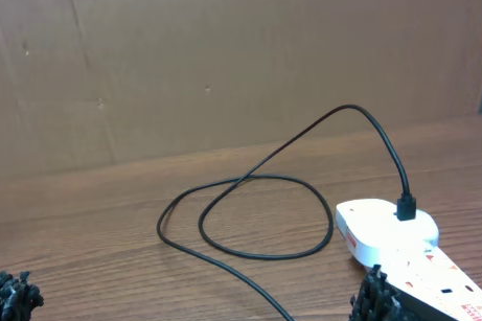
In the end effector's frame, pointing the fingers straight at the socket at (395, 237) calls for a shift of 16.9 cm right and 10.0 cm down.
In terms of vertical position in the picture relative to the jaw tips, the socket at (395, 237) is further up.
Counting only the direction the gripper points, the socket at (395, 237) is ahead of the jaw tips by 16.2 cm.
